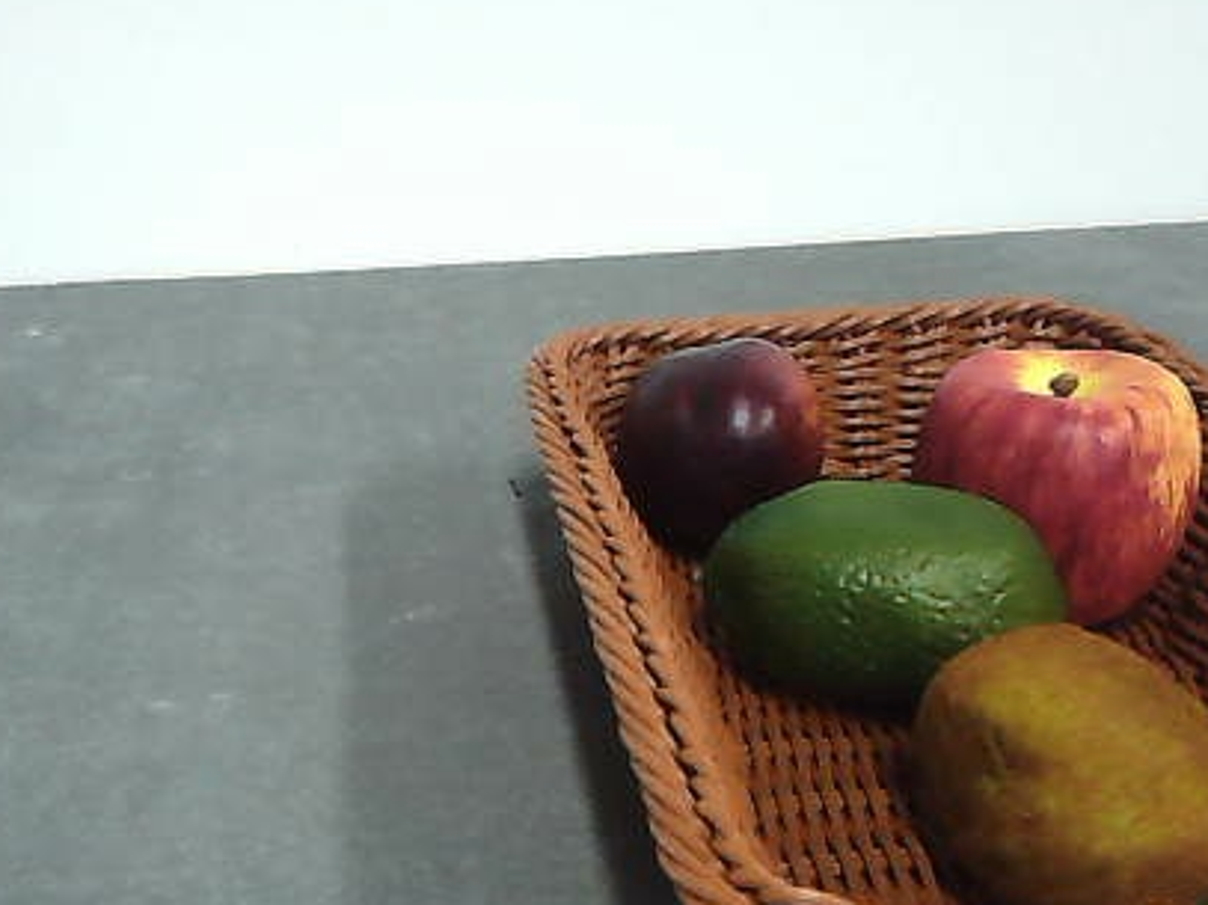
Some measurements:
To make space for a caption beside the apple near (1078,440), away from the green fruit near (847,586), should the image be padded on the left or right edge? Right
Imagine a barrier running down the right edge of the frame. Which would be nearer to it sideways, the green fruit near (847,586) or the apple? The apple
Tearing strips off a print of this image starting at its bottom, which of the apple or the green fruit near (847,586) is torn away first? The green fruit
